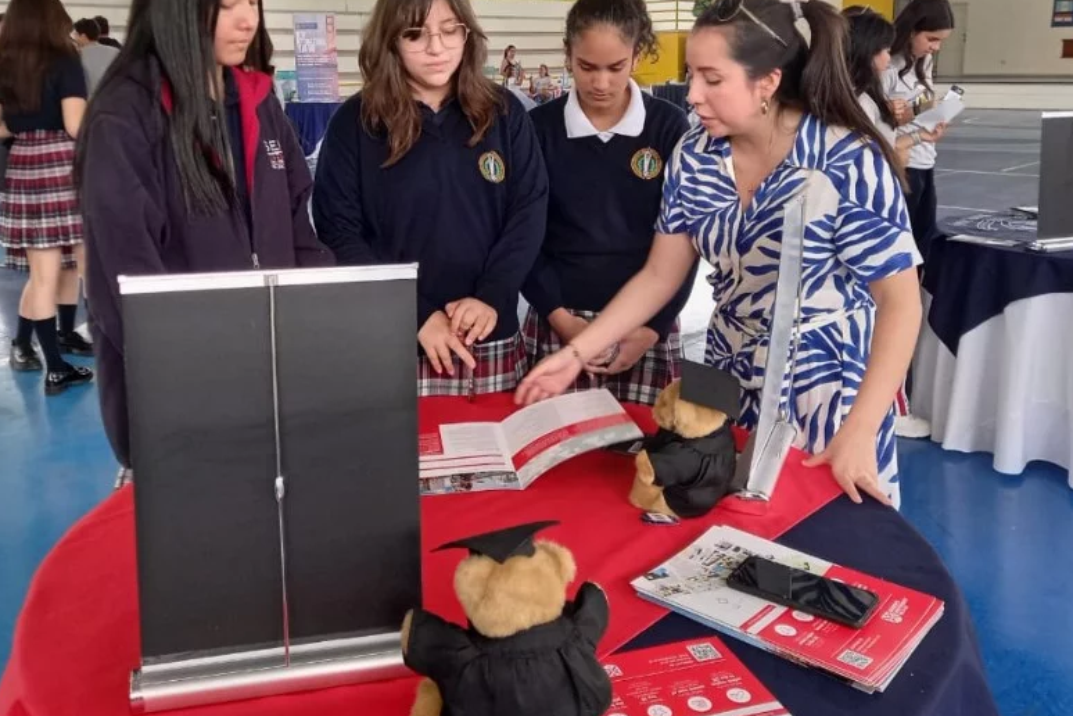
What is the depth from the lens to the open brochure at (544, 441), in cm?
127.5
